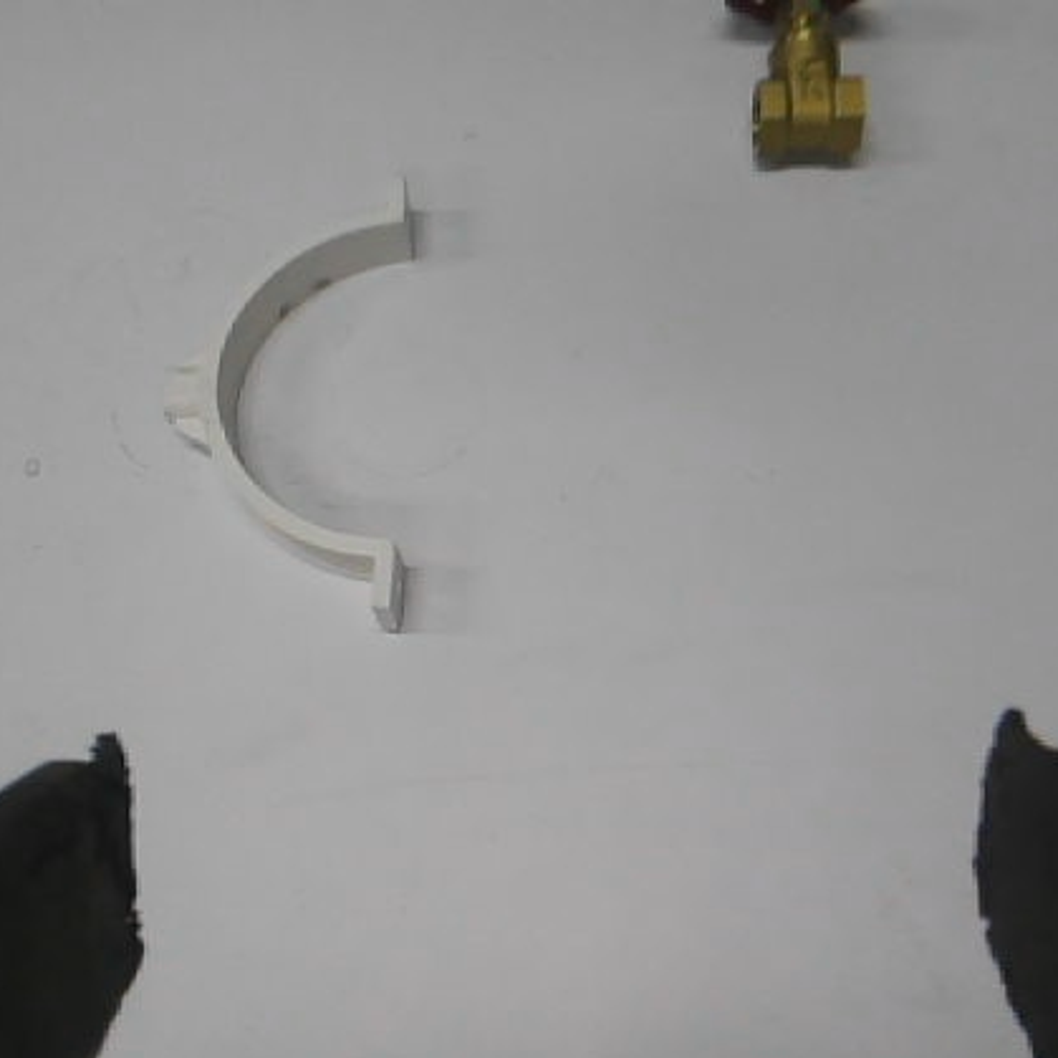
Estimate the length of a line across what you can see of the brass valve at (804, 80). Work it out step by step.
Actual size ≈ 3.3 cm
Opposite edges: (761, 80), (864, 80)
Apparent size = 864 − 761 = 103 px
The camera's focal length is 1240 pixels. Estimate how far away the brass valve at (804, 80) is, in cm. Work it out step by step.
Depth = focal length × actual size ÷ apparent size = 1240 × 3.3 ÷ 103 = 39.7 cm
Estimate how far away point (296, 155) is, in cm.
43.1
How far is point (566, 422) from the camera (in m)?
0.383
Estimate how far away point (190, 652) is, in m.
0.357
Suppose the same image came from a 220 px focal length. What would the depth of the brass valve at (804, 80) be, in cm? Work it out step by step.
Depth = focal length × actual size ÷ apparent size = 220 × 3.3 ÷ 103 = 7.0 cm
